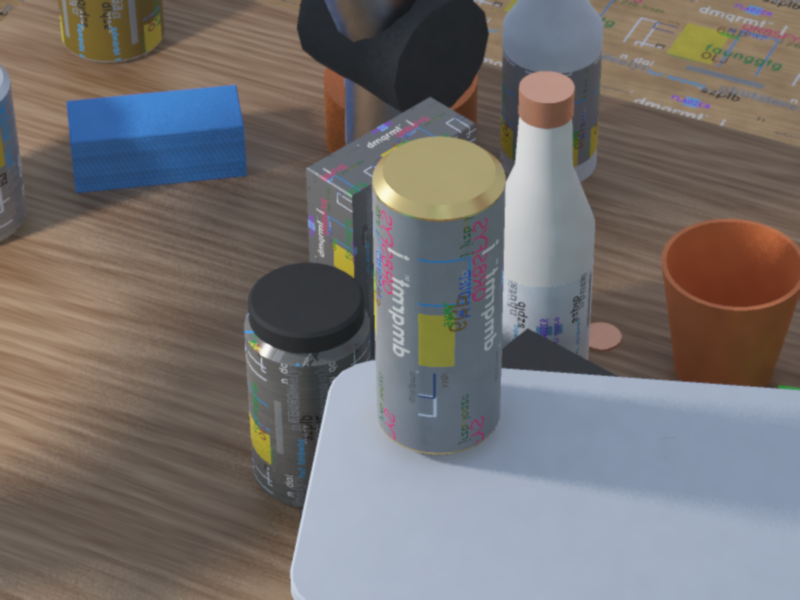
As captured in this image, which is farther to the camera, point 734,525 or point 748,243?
point 748,243

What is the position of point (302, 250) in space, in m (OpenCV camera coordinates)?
(-0.063, -0.032, 1.625)

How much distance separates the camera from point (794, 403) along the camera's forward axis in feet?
3.573

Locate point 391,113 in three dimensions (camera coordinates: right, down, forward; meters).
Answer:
(-0.005, -0.114, 1.537)

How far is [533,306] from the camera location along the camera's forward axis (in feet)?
4.674

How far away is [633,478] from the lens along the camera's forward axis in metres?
1.054

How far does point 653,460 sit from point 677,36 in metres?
2.465

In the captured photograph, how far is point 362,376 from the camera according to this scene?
1.105 metres

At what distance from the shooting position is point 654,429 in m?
1.077

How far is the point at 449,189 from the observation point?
3.240 ft

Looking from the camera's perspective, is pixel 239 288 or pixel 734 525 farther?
pixel 239 288

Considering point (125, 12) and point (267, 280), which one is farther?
point (125, 12)

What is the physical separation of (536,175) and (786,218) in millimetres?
318

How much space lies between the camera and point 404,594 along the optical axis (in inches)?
39.54

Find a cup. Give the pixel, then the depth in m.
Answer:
(732, 280), 1.533 m

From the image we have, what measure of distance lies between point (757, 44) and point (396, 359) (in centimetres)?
250.0

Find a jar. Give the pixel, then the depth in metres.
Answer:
(298, 366), 1.367 metres

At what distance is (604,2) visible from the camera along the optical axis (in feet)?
11.613

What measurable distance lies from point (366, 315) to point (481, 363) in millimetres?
366
